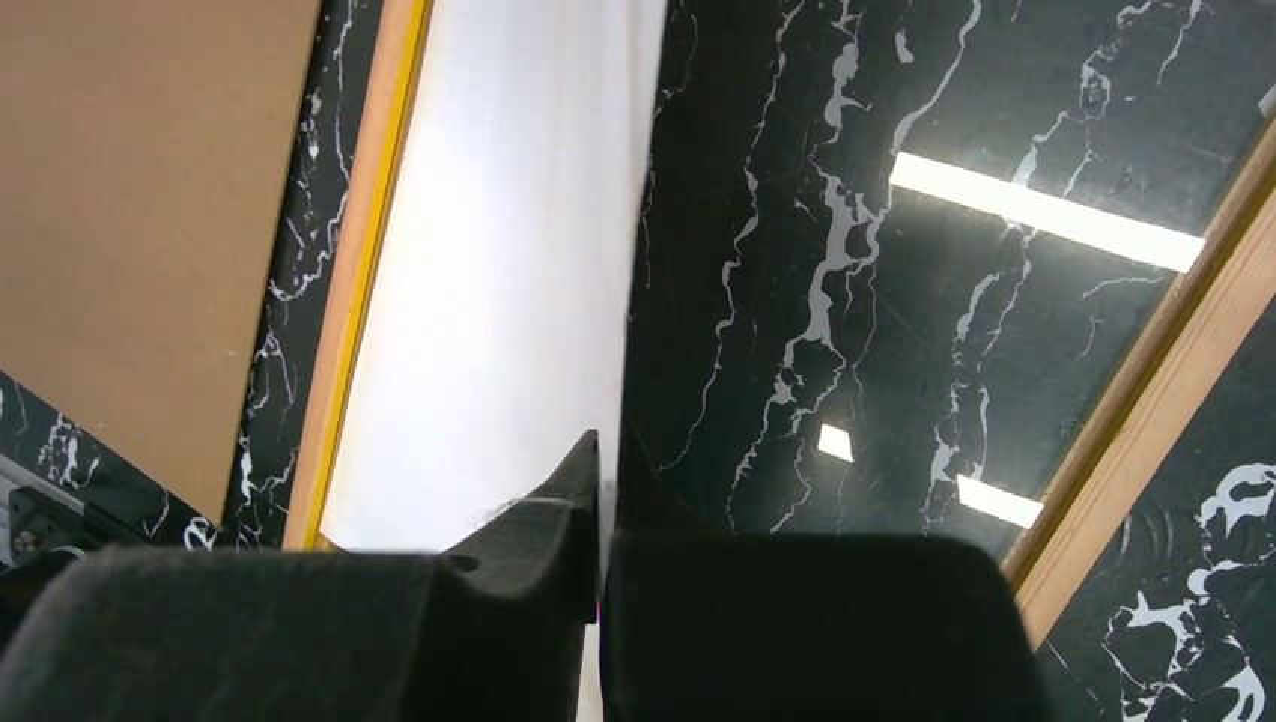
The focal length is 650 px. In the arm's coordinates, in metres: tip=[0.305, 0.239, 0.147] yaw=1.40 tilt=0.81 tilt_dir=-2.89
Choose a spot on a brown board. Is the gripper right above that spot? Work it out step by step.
Brown board: at (134, 209)
Going straight down, the gripper lands at: (741, 364)
Error right in the image ≈ -0.358 m
Error up in the image ≈ 0.074 m
Image right, in the arm's axes = (cos(yaw), sin(yaw)) = (cos(1.40), sin(1.40)) = (0.170, 0.985)
Image up, in the arm's axes = (-sin(yaw), cos(yaw)) = (-0.985, 0.170)
Move = error right × image right + error up × image up = -0.358 × (0.170, 0.985) + 0.074 × (-0.985, 0.170) = (-0.134, -0.340) m
Target = tip + move = (0.305, 0.239) + (-0.134, -0.340) = (0.171, -0.101) m
Length of the move = √((-0.134)² + (-0.340)²) = 0.365 m
Lined up (within 0.02 m)? 0.365 ≥ 0.02, so no
